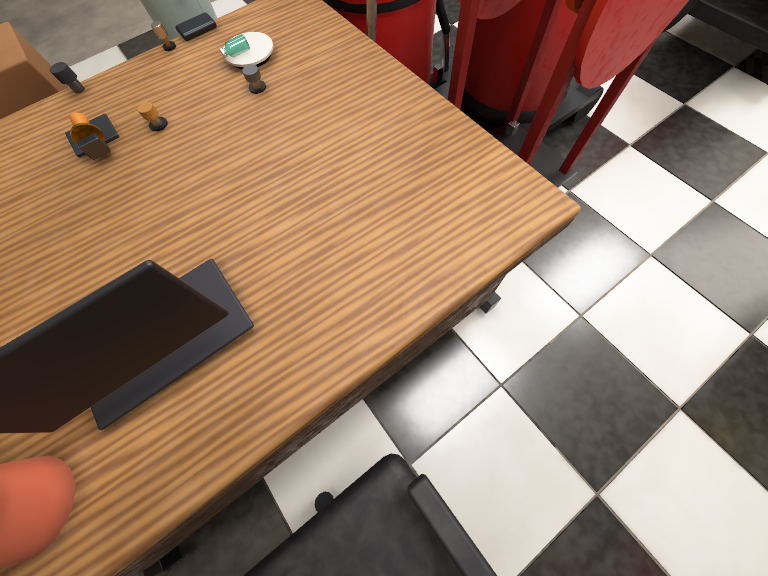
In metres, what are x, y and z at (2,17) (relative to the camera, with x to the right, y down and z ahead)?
(-3.151, -2.234, 2.735)

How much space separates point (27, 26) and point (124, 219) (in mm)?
3395

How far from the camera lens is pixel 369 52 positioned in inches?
43.66

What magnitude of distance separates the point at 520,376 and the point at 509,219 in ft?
2.798

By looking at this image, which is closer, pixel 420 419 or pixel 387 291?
pixel 387 291

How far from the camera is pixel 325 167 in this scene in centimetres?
92.7

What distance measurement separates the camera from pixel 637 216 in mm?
1693

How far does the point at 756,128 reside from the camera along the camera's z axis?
6.139ft

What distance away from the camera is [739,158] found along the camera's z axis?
179.8 cm

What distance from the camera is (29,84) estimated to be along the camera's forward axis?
154.4 centimetres

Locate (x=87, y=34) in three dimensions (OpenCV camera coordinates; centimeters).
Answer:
(-230.9, -197.4, 257.9)

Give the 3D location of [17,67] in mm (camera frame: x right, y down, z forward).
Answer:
(-1641, -987, 1483)

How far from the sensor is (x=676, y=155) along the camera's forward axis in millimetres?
1828

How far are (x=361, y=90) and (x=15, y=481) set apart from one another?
47.41 inches

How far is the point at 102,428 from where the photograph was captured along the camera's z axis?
0.671 meters

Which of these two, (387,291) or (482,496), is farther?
(482,496)

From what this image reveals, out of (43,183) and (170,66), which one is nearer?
(43,183)

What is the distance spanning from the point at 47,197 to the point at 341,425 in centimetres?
122.1

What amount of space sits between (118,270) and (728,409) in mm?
2179

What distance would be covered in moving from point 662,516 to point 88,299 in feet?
5.896

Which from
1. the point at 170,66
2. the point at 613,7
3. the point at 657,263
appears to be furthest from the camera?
the point at 657,263

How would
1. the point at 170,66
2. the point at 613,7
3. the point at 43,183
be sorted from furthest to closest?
1. the point at 170,66
2. the point at 43,183
3. the point at 613,7

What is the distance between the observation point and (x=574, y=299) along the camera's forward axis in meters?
1.541
